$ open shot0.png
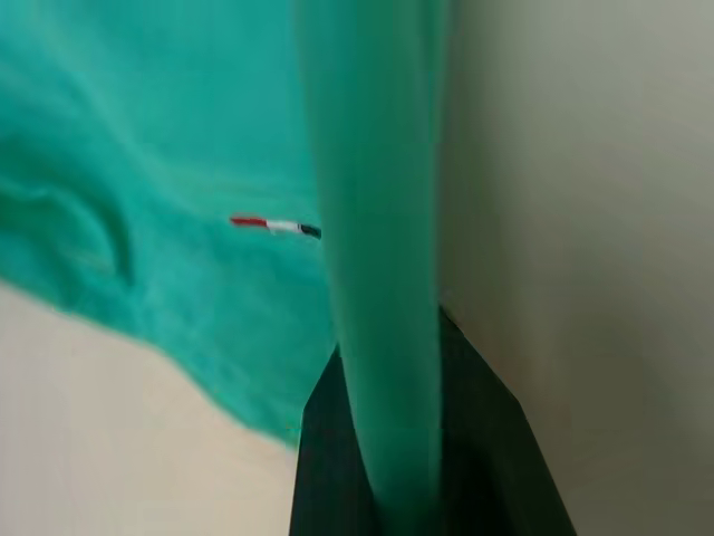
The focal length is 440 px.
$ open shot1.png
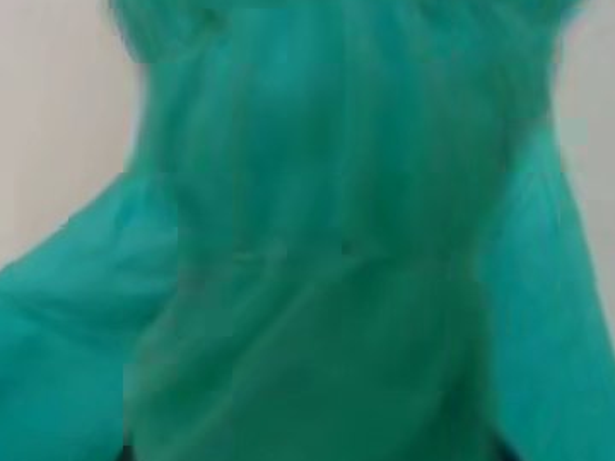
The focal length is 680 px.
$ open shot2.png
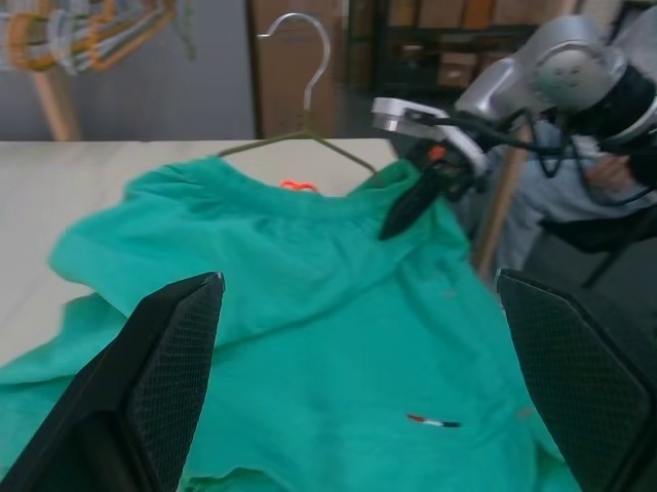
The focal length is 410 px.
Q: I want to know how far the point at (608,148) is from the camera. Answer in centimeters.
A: 35.3 centimeters
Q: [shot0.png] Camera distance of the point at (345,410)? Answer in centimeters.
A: 6.4 centimeters
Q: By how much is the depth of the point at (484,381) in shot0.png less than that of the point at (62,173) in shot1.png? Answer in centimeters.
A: 17.7 centimeters
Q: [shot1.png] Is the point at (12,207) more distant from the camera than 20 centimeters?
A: Yes
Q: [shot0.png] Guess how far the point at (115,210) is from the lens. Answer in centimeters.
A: 17.3 centimeters
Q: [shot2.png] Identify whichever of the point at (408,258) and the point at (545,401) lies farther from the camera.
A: The point at (408,258)
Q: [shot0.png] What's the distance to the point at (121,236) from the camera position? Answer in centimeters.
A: 17.6 centimeters
